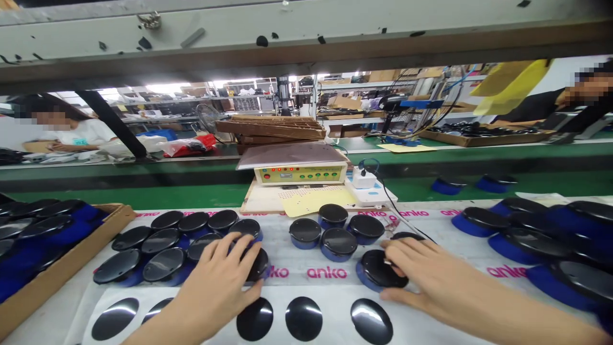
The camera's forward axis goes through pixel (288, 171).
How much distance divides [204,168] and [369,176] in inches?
34.66

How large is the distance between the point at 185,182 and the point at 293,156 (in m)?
0.83

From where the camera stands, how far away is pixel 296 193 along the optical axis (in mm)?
432

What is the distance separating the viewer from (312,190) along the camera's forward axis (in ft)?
1.44

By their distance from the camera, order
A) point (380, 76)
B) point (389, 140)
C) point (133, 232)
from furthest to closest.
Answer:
point (380, 76) > point (389, 140) > point (133, 232)

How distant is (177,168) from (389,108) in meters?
1.54

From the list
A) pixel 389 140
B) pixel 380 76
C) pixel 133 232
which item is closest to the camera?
pixel 133 232

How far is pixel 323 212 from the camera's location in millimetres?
317

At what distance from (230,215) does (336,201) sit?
0.26 m

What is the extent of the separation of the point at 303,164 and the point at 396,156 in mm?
573

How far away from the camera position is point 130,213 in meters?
0.38

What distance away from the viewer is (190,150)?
823 mm

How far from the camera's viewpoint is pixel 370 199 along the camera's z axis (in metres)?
0.35

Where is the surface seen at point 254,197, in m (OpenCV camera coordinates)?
(-0.096, 0.097, 0.424)

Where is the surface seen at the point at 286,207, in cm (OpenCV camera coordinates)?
(-0.5, 12.0, 37.6)

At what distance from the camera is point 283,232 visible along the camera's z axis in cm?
32.9

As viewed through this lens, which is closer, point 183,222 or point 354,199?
point 183,222

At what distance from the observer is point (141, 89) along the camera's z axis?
3.80 m

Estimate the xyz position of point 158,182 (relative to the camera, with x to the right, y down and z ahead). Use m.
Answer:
(-0.792, 0.084, 0.908)

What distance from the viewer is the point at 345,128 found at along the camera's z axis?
2.52 meters

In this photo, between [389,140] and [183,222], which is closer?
[183,222]

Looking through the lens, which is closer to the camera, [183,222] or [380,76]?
[183,222]

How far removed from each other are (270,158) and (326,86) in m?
1.69
